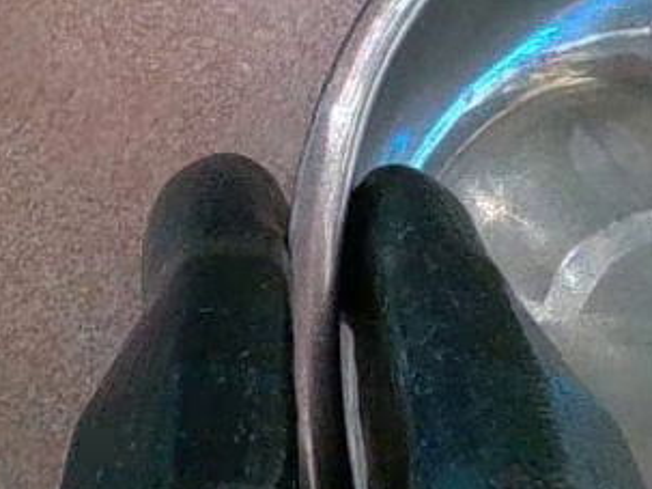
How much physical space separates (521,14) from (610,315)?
5.0 cm

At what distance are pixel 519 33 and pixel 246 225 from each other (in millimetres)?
78

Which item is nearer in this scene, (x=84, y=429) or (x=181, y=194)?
(x=84, y=429)

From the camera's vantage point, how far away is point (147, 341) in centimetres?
6.7

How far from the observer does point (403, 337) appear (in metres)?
0.07

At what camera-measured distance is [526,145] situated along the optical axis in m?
0.14

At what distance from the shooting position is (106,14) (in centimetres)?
13.7

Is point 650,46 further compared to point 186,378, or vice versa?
point 650,46

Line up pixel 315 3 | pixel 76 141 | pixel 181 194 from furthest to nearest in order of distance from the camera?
1. pixel 315 3
2. pixel 76 141
3. pixel 181 194

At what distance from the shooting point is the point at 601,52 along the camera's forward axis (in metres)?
0.15

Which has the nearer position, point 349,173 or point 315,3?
point 349,173

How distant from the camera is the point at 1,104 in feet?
0.41

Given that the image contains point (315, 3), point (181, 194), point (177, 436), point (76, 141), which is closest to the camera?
point (177, 436)

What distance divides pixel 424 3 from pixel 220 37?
0.151 ft

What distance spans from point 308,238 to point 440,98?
0.189ft

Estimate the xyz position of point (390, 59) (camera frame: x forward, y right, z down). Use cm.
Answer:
(10.2, 0.7, -2.2)

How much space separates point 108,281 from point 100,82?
33 millimetres

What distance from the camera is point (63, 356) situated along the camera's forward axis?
4.43 inches

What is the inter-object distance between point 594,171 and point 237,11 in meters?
0.07

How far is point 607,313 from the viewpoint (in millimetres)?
143

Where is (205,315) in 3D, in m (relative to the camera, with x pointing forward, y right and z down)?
(0.068, -0.010, 0.006)

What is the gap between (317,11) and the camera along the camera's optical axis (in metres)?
0.15

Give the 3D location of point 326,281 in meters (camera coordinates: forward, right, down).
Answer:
(0.084, 0.000, 0.004)
